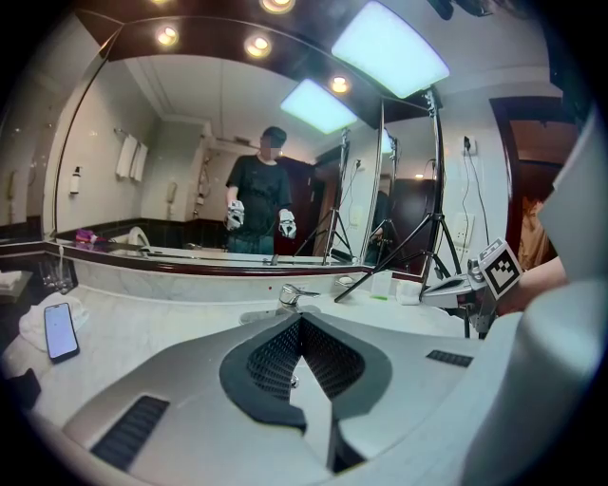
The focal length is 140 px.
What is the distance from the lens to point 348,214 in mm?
1114

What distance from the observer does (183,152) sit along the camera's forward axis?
3.950ft

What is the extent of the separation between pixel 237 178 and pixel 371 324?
1.159m

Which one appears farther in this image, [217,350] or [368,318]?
[368,318]

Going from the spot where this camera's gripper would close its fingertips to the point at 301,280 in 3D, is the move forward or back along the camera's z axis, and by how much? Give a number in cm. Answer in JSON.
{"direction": "forward", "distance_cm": 42.6}

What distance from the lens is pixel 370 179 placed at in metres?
0.964

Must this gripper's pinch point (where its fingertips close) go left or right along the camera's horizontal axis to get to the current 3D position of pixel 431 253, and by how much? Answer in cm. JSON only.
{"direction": "right", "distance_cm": 44.6}

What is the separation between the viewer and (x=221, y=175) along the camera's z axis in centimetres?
182.2

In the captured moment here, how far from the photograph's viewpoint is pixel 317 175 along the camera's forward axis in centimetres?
204.4

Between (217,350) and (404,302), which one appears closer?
(217,350)

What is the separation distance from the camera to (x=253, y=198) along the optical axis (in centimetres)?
102.0

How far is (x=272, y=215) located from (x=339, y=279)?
2.473 ft

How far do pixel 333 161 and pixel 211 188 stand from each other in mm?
1821

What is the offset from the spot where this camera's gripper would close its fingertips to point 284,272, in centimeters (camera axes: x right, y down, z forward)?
(-6.4, 5.6, 38.1)

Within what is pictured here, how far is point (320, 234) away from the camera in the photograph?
42.30 inches

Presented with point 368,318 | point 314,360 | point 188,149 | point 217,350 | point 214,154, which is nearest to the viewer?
point 217,350

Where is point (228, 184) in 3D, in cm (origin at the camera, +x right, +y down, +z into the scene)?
(-53.5, -42.4, 95.9)

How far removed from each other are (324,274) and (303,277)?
0.093m

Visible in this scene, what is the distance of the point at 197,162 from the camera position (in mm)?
1399

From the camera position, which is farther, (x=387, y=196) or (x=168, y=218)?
(x=168, y=218)

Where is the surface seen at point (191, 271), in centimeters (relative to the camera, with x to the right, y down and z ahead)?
(-31.7, 8.6, 35.3)

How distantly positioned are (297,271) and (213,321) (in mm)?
315

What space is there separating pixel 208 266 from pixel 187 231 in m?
1.645

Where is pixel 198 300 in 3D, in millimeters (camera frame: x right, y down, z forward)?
(-324, 187, 378)

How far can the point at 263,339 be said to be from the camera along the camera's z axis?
6.9cm

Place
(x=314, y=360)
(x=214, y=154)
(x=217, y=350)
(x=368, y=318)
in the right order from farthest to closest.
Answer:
(x=214, y=154)
(x=368, y=318)
(x=314, y=360)
(x=217, y=350)

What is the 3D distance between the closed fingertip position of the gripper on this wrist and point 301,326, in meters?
0.017
